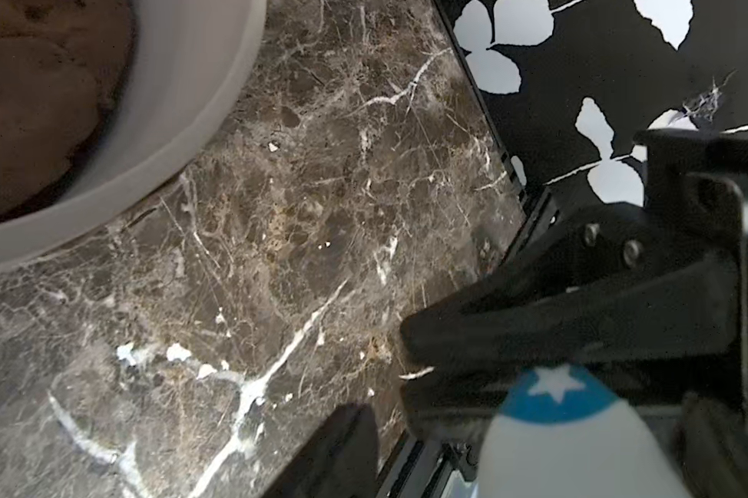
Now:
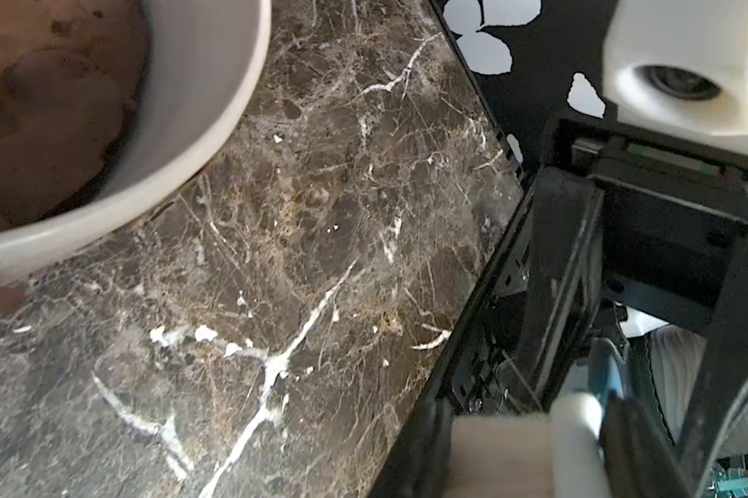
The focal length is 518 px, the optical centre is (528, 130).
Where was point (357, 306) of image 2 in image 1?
[344, 330]
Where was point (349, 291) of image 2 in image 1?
[337, 313]
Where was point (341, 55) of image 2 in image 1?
[346, 64]
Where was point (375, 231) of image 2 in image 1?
[368, 250]
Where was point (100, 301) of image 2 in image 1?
[64, 312]
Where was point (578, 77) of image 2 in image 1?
[587, 101]
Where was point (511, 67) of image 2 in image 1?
[520, 88]
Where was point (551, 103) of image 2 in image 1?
[558, 127]
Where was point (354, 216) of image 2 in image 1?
[348, 232]
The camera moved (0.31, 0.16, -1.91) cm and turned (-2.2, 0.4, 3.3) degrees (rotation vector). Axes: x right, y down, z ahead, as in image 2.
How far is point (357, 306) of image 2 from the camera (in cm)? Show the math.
Same point in image 1: (344, 330)
Lens distortion: small, but non-square pixels can throw off triangulation
Depth by eye ≈ 40.8 cm
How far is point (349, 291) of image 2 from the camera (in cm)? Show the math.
Same point in image 1: (337, 313)
Lens distortion: small, but non-square pixels can throw off triangulation
Depth by eye ≈ 40.7 cm
